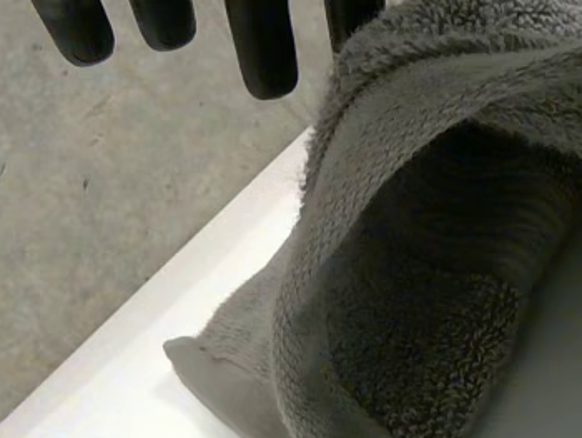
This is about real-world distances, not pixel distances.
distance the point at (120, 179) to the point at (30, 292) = 12.3 cm
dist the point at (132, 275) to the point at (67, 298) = 5.7 cm
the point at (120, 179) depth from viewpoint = 60.9 cm
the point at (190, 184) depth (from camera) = 63.5 cm
